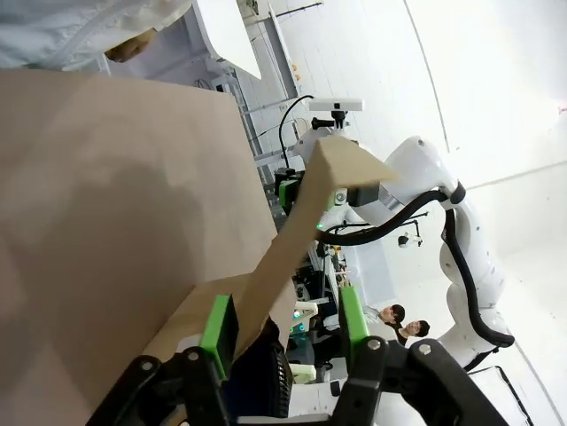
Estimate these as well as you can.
Of point (550, 218) and point (10, 260), the one sitting further away is point (550, 218).
Of point (473, 142) and point (120, 148), the camera is farther from point (473, 142).
As the crow flies, point (473, 142) to point (10, 260) is 4.4 m.
The distance between the camera and point (559, 250) comes out to 3.7 m.
The distance between the lens and point (438, 115) is 3.5 m.
